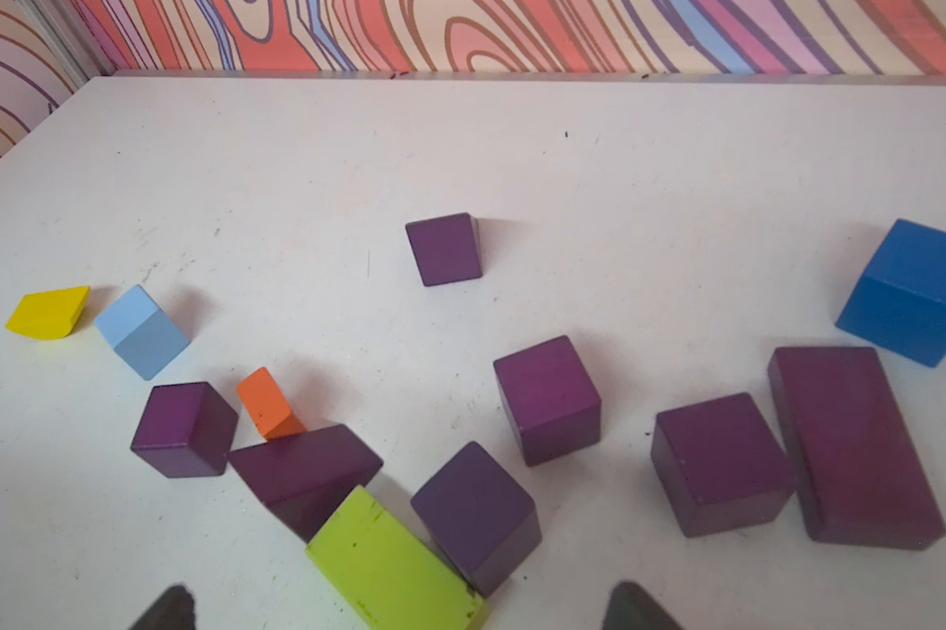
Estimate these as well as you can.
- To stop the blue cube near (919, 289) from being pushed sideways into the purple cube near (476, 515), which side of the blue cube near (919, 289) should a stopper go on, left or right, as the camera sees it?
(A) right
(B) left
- B
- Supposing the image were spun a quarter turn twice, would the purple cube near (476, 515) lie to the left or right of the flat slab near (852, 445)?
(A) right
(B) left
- A
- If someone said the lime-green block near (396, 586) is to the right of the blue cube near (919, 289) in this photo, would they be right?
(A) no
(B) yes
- A
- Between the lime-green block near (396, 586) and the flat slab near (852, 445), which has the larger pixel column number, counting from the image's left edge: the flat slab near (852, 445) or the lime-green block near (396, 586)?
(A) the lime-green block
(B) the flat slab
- B
